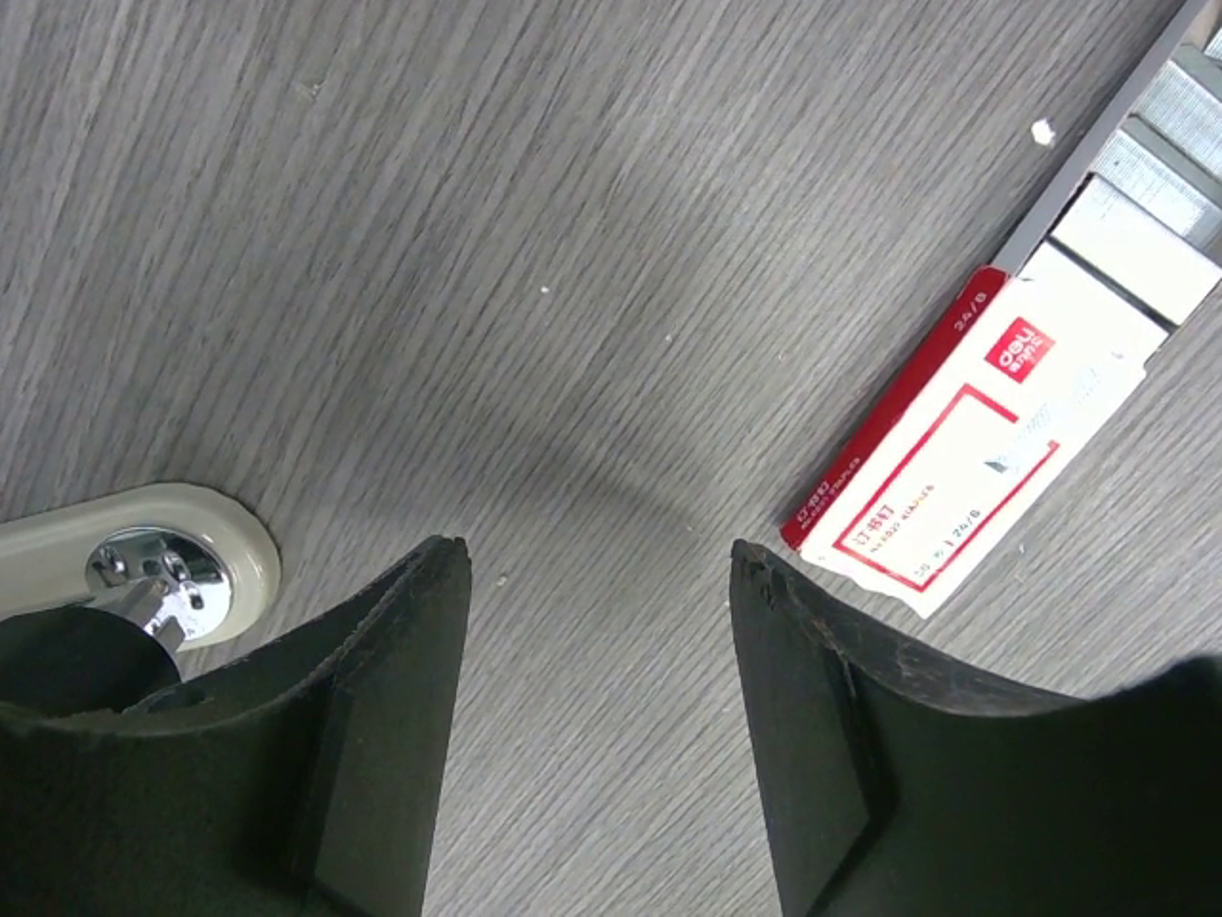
Please tell me how long the box at [1033, 358] is.
(A) 7.5 cm
(B) 22.6 cm
(C) 39.2 cm
(D) 13.0 cm
(A) 7.5 cm
Let's figure out how wide the box at [1033, 358] is.
(A) 3.9 cm
(B) 17.9 cm
(C) 1.8 cm
(D) 8.4 cm
(A) 3.9 cm
From where this photo was taken, how far away is the box at [1033, 358]?
(A) 8.5 cm
(B) 14.3 cm
(C) 24.1 cm
(D) 40.7 cm
(B) 14.3 cm
